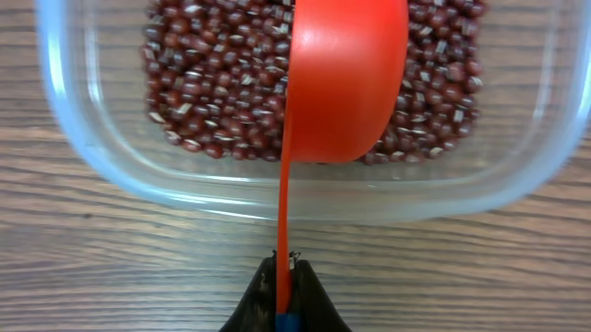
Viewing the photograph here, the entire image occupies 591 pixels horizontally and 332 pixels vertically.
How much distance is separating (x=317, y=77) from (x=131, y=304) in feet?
0.537

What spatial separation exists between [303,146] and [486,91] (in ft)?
0.396

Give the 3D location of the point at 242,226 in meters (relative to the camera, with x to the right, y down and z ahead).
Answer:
(-0.028, 0.034, 0.164)

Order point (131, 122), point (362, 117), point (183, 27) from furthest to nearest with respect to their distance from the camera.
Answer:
point (131, 122)
point (183, 27)
point (362, 117)

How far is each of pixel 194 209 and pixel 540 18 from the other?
209 millimetres

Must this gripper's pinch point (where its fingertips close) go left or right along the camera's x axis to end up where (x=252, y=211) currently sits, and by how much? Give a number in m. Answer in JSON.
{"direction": "left", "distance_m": 0.022}

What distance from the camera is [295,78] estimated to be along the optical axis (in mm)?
87

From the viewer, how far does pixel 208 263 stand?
6.51 inches

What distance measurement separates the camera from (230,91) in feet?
0.395

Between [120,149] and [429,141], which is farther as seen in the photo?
[120,149]

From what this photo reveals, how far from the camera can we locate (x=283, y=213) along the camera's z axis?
0.084 m

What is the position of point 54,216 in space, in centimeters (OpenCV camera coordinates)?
(-13.0, 2.8, 16.1)

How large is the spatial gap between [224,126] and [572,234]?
199 millimetres

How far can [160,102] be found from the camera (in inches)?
4.59

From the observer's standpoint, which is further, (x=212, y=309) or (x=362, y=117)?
(x=212, y=309)

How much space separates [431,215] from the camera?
0.542ft

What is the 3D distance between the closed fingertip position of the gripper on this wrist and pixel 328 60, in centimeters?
6.6

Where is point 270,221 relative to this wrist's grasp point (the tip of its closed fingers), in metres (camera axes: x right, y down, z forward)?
(-0.012, -0.004, 0.069)

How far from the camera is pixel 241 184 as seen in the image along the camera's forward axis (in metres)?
0.161

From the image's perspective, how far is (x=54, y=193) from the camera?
16.0 centimetres

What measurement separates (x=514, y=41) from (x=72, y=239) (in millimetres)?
260

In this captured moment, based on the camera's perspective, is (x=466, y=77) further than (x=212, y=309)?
No

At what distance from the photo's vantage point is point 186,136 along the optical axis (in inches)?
4.69

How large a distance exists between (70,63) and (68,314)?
0.138 meters

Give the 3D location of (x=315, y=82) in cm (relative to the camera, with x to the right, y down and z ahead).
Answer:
(0.6, -2.4, 8.7)

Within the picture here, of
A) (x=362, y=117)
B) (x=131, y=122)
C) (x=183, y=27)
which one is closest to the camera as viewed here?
(x=362, y=117)

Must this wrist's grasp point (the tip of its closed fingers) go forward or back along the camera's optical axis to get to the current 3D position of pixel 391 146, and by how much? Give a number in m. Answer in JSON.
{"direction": "forward", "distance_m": 0.030}
